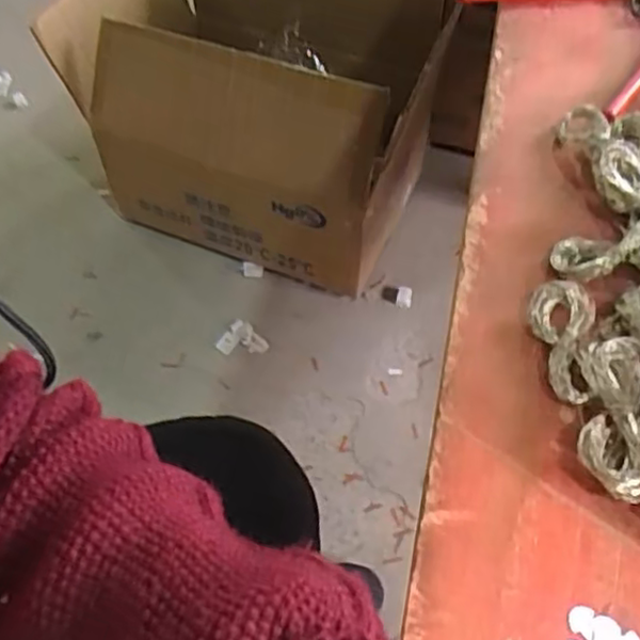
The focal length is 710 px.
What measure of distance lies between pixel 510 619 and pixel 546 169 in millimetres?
223

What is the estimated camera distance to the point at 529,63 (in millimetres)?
412

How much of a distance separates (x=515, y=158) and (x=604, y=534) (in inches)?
7.78

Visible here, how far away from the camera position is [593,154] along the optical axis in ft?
1.183

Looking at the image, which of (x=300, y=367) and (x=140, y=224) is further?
(x=140, y=224)

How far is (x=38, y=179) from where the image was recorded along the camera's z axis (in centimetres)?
115.7

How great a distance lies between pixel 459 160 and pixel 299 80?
44.8 centimetres

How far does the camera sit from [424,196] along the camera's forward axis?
3.569 ft

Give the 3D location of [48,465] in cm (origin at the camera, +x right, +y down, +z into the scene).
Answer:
(-9.8, 5.3, 26.0)

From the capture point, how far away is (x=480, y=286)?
0.320 m

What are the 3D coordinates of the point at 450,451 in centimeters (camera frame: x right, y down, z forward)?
(5.0, 5.0, 27.6)

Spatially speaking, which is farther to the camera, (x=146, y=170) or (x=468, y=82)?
(x=468, y=82)

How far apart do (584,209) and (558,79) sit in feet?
0.329

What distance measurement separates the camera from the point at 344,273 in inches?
36.85

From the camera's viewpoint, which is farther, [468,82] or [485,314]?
[468,82]

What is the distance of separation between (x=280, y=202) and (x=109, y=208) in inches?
13.69

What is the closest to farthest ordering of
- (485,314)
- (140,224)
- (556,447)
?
(556,447) → (485,314) → (140,224)

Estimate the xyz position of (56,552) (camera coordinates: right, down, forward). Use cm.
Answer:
(-8.6, 7.5, 23.3)

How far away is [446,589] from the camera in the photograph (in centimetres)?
24.7

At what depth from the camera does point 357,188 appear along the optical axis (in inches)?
32.07

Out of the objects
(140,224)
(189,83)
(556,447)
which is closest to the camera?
(556,447)

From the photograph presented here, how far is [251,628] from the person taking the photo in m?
0.194

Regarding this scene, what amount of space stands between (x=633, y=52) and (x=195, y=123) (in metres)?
0.567
